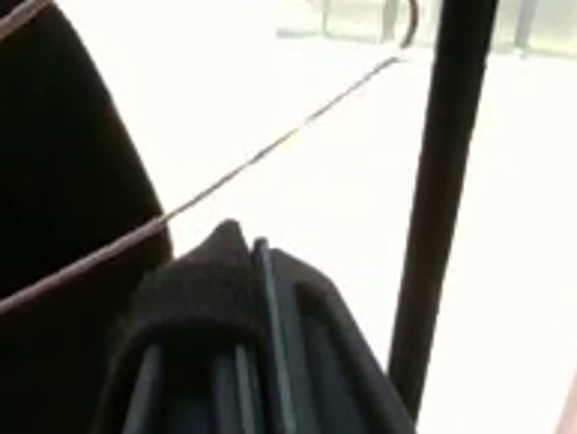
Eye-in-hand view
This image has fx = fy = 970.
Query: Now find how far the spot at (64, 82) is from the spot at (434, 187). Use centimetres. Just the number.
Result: 30.7
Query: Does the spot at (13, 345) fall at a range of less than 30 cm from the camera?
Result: No.
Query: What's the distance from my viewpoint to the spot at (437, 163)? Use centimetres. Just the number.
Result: 41.4
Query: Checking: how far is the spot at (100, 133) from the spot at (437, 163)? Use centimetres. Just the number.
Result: 31.1
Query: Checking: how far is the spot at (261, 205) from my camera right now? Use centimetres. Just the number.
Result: 116.0
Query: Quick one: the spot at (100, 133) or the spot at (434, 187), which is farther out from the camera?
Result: spot at (100, 133)
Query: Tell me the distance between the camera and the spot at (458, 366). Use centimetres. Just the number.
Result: 121.9
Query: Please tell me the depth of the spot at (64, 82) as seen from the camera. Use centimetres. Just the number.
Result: 63.3
